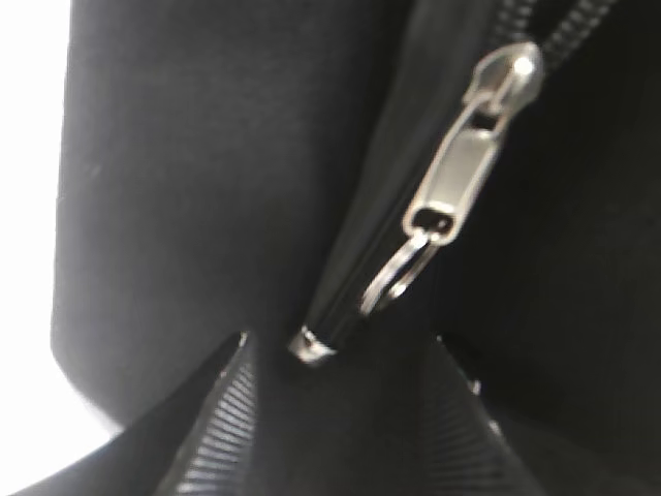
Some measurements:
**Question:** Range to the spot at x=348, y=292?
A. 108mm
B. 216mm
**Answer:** A

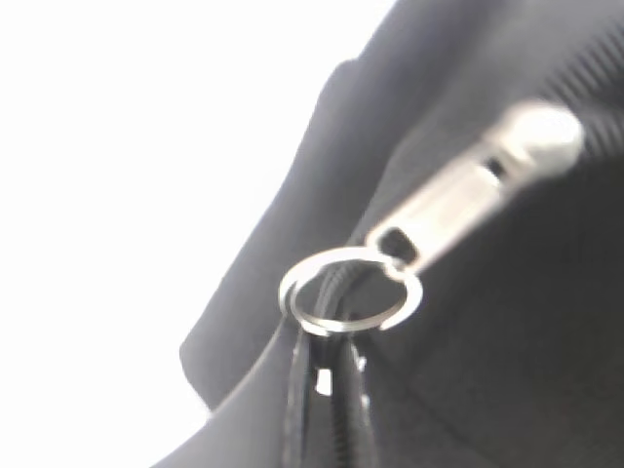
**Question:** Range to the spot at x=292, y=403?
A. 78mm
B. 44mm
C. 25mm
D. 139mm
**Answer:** A

